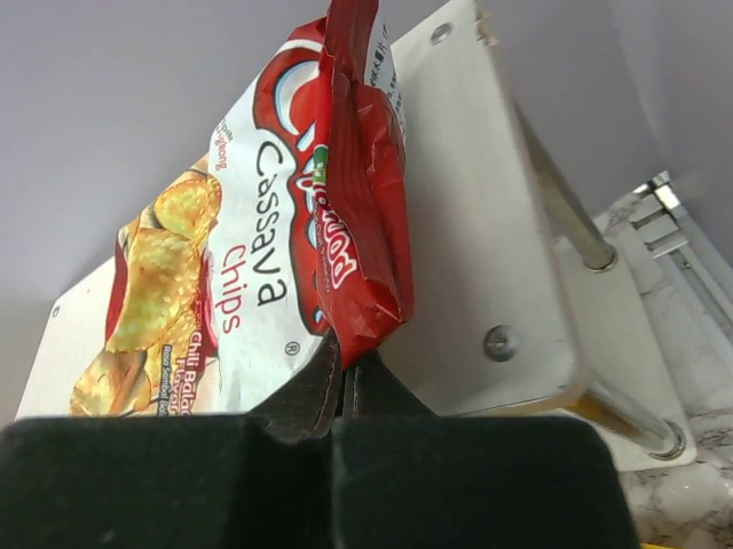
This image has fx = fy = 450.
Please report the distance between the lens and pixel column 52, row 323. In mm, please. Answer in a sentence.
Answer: Pixel column 52, row 323 is at a depth of 453 mm.
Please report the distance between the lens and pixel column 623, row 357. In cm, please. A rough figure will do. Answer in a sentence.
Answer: Pixel column 623, row 357 sits 37 cm from the camera.
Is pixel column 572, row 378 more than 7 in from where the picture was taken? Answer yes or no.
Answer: No.
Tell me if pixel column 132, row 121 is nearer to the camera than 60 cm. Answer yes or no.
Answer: Yes.
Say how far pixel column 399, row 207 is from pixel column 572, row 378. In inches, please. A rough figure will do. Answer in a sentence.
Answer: The straight-line distance between pixel column 399, row 207 and pixel column 572, row 378 is 3 in.
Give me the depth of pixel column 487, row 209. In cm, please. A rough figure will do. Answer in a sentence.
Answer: In camera coordinates, pixel column 487, row 209 has a depth of 16 cm.
